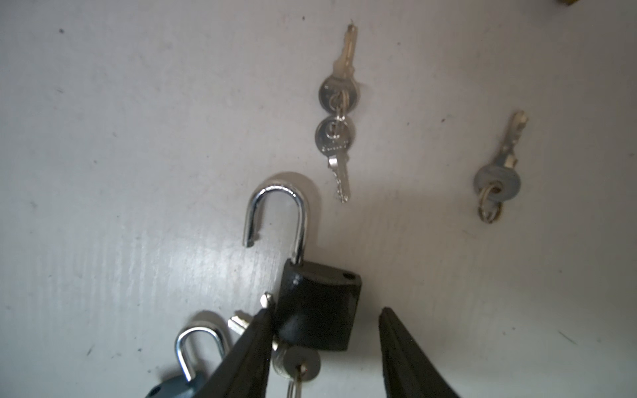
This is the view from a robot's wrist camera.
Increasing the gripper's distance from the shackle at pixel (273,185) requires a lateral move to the right.
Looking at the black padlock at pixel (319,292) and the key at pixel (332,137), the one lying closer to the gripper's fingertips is the black padlock.
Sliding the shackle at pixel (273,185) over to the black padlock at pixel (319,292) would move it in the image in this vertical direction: down.
